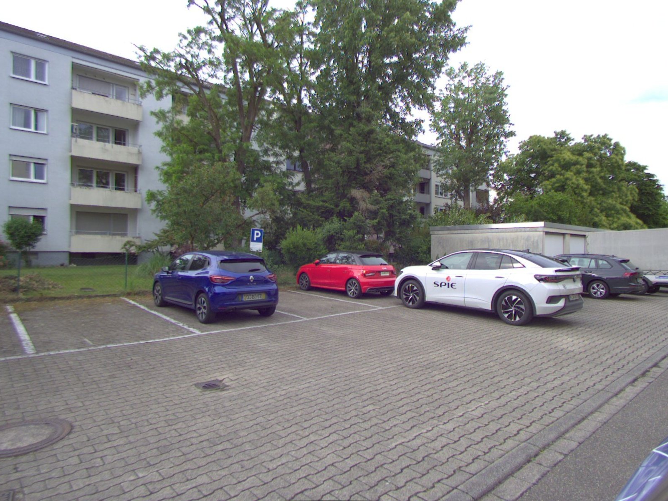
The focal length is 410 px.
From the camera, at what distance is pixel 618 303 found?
12590mm

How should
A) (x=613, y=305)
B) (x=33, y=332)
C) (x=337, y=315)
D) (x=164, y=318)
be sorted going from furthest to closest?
1. (x=613, y=305)
2. (x=337, y=315)
3. (x=164, y=318)
4. (x=33, y=332)

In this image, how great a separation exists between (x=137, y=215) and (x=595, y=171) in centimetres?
3972

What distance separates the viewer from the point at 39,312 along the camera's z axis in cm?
929

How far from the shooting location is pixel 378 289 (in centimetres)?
1278

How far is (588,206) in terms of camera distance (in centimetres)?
3665

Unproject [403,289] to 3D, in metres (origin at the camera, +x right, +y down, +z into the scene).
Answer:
(1.89, 1.01, 11.21)

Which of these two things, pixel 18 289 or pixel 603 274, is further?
pixel 603 274

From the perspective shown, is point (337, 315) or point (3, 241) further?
point (3, 241)

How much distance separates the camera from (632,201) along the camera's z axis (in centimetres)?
4045

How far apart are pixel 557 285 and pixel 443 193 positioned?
43937 mm

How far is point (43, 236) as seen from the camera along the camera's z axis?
23.8m

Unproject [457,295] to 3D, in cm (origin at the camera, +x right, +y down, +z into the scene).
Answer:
(296, 105, 995)

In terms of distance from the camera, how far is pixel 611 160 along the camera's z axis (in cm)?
3964

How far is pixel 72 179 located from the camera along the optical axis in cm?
2566

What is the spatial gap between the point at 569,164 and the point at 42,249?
43485 mm

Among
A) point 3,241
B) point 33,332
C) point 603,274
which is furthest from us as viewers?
point 3,241

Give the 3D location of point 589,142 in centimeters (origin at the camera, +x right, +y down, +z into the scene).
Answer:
(2468, -1001, 4003)

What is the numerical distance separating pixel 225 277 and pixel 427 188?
42.9 metres

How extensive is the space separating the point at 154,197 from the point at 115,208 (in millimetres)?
10438

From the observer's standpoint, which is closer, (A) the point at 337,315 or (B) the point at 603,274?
(A) the point at 337,315

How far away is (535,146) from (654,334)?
40.2 meters

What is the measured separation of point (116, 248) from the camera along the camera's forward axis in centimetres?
2586
